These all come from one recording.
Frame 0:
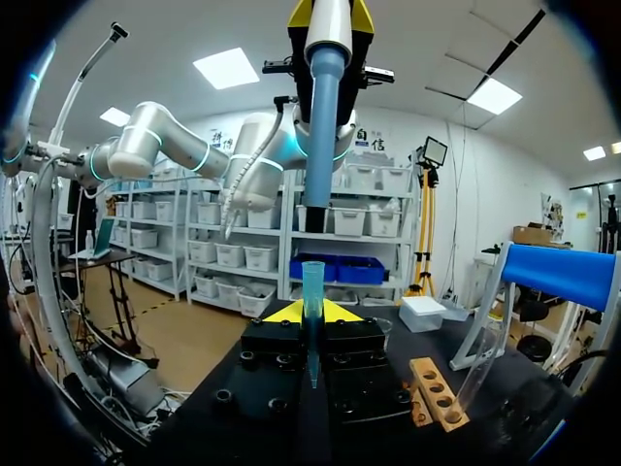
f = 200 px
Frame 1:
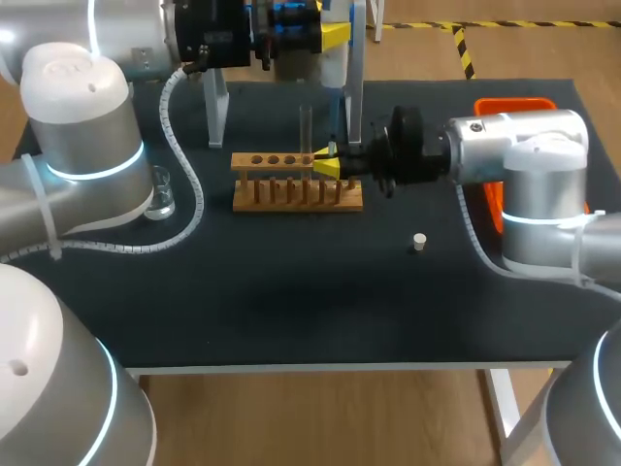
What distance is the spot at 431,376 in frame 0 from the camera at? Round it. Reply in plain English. Its depth is about 19 centimeters.
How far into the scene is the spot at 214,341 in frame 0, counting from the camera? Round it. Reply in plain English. The depth is 137 centimeters.
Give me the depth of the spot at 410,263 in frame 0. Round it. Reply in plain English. It's about 172 centimeters away.
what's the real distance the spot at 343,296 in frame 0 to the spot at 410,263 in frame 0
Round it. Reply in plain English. 78 centimeters
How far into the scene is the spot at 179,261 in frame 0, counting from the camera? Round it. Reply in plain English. It's 222 centimeters away.
